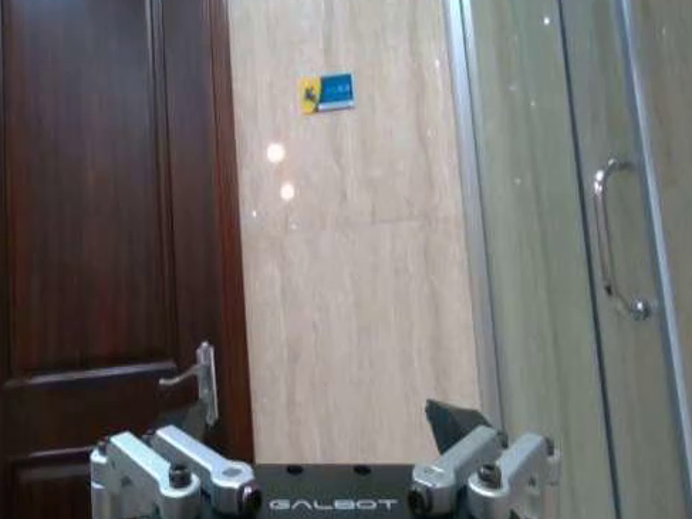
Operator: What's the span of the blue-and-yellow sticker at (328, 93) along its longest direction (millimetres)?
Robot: 120 mm
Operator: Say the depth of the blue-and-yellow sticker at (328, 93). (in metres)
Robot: 1.10 m
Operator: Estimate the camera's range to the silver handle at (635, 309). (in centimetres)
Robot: 59 cm
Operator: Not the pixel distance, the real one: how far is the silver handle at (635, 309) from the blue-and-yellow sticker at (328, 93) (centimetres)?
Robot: 71 cm
